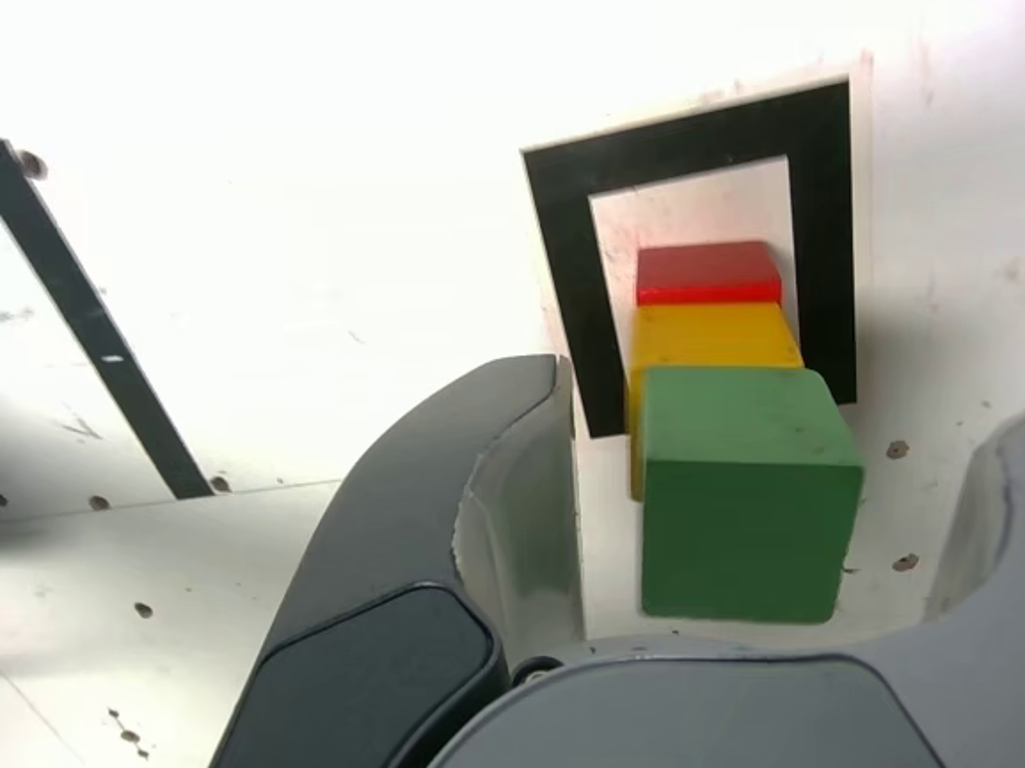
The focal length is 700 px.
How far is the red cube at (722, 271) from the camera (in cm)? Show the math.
True size ≈ 4.0 cm
Edges: (636, 273), (776, 271)
Size in the image = √((776 - 636)² + (273 - 271)²) = 140 px
Depth = focal length · true size / size in the image = 700 · 4.0 / 140 = 20.0 cm
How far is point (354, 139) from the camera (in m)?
0.220
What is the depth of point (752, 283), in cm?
19.2
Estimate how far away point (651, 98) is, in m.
0.205
